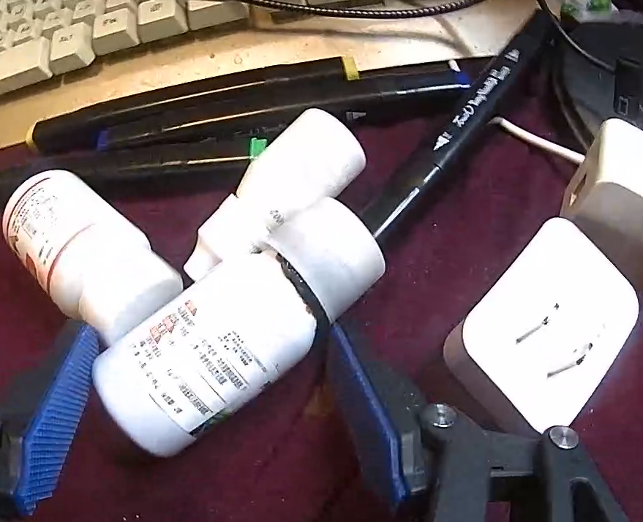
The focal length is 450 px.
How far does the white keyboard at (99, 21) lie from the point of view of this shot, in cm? 16.3 cm
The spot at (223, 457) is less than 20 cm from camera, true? yes
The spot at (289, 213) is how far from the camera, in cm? 12.5 cm
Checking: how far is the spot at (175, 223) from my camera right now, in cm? 14.6 cm
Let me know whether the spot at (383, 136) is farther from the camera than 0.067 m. yes
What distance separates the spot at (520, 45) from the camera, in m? 0.148 m
